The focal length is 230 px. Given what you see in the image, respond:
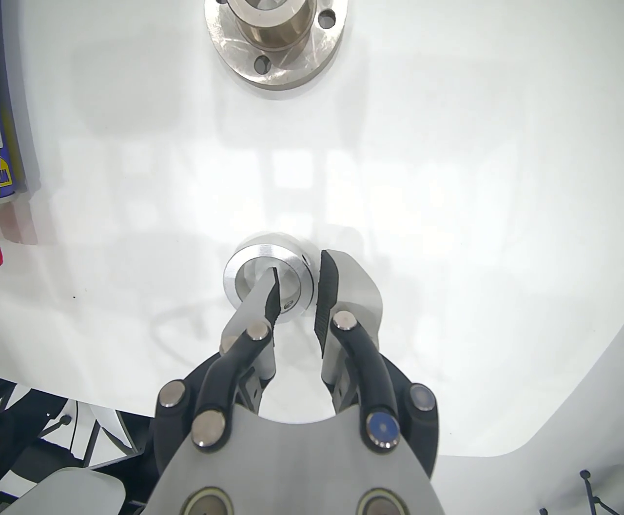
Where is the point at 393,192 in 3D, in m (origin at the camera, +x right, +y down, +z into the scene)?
(0.044, -0.032, 0.119)

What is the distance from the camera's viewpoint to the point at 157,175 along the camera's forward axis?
123 mm

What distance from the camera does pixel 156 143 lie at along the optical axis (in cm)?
11.7

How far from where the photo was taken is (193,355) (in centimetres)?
17.3

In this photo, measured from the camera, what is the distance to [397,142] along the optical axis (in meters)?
0.11

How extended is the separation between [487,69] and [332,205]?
0.302 ft

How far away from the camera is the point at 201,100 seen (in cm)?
10.8

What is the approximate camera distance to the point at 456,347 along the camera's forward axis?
155mm

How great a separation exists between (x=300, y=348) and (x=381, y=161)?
0.13 metres

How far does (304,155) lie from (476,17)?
94 millimetres

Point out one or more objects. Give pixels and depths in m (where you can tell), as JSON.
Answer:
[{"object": "metal ring", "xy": [230, 279]}, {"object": "flanged bushing", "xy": [292, 73], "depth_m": 0.095}]

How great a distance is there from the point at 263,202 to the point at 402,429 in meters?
0.11

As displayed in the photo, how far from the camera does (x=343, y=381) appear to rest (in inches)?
3.01

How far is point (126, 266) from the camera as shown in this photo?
0.15 m

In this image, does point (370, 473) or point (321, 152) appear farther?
point (321, 152)

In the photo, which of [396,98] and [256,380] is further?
[396,98]

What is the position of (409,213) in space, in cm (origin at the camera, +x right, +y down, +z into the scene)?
(5.4, -2.2, 12.3)

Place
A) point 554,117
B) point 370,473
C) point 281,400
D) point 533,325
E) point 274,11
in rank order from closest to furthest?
1. point 370,473
2. point 274,11
3. point 554,117
4. point 533,325
5. point 281,400
